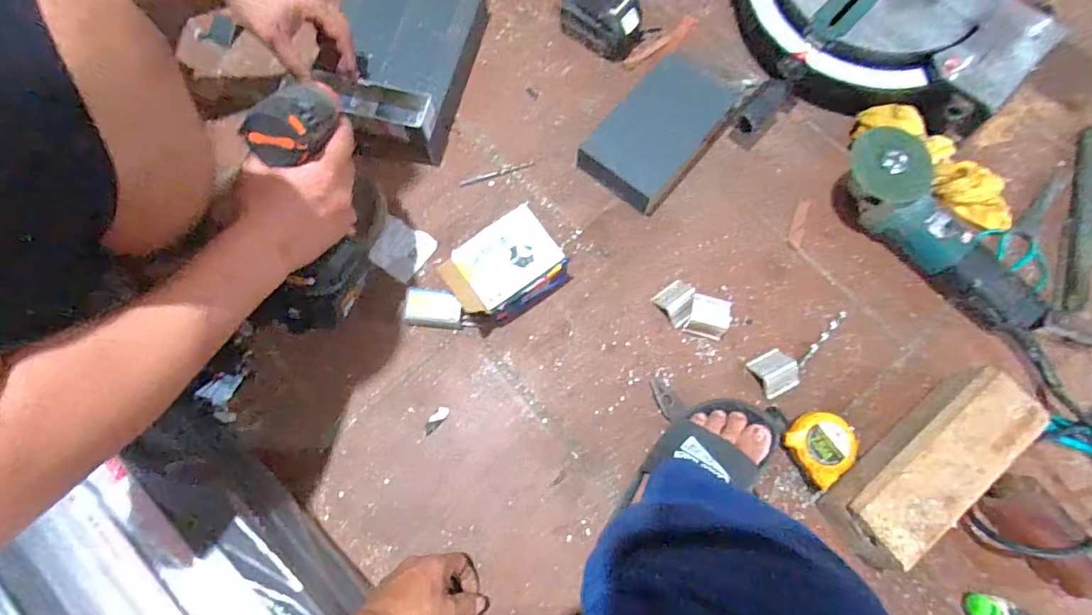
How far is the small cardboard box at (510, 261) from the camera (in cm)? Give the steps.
Edge pixels: (458, 302), (551, 236)
Real span ≈ 14.5 cm
Span in the image = √((551 − 458)² + (302 − 236)²) = 114 px
Focal length ≈ 510 px
Depth = focal length × real span / span in the image = 510 × 14.5 / 114 = 64.9 cm
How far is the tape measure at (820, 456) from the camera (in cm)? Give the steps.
Edge pixels: (795, 419), (847, 471)
Real span ≈ 8.7 cm
Span in the image = √((847 − 795)² + (471 − 419)²) = 74 px
Depth = focal length × real span / span in the image = 510 × 8.7 / 74 = 60.0 cm
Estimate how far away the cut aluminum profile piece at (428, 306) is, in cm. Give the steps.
Edge pixels: (402, 309), (463, 315)
Real span ≈ 8.0 cm
Span in the image = √((463 − 402)² + (315 − 309)²) = 61 px
Depth = focal length × real span / span in the image = 510 × 8.0 / 61 = 66.9 cm
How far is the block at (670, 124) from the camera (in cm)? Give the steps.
Edge pixels: (712, 71), (608, 188)
Real span ≈ 21.9 cm
Span in the image = √((712 − 608)² + (188 − 71)²) = 157 px
Depth = focal length × real span / span in the image = 510 × 21.9 / 157 = 71.1 cm
